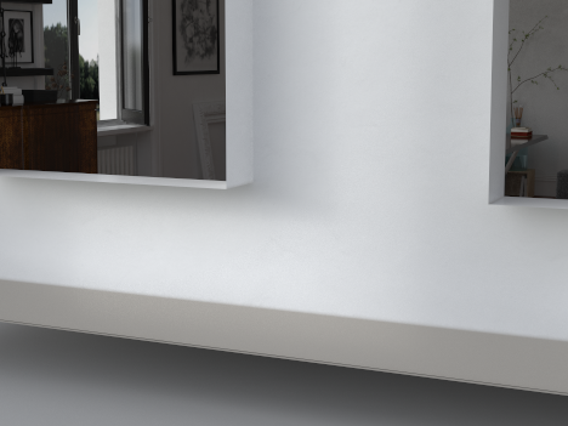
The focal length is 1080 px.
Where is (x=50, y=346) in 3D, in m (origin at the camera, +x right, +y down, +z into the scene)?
(-1.56, 0.89, 7.16)

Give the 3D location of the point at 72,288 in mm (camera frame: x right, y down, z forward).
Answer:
(-1190, 422, 6029)

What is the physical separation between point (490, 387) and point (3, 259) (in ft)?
9.62

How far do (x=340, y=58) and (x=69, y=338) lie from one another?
127 inches

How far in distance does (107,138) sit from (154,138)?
43 cm

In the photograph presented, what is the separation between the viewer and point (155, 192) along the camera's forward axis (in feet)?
18.8

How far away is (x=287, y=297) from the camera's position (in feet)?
18.0

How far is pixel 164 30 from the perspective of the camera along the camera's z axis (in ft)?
31.8

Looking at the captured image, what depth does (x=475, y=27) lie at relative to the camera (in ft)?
16.1

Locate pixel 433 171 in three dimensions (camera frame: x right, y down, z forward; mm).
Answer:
(705, -195, 5077)

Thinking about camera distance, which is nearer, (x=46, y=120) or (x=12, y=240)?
(x=12, y=240)

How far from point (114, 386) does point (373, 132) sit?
7.53ft

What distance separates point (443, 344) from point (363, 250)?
0.59m

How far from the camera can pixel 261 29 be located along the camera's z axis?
5.34 meters

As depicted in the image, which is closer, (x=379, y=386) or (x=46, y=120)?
(x=379, y=386)

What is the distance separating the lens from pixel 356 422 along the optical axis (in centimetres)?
571

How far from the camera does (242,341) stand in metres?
5.62

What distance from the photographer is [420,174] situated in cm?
510

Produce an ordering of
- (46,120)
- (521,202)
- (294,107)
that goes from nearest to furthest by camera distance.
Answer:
(521,202), (294,107), (46,120)

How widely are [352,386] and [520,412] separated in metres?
0.98

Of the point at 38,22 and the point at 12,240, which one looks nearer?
the point at 12,240

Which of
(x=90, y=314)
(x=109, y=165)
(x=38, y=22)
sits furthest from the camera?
(x=109, y=165)

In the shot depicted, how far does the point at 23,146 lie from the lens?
22.7ft
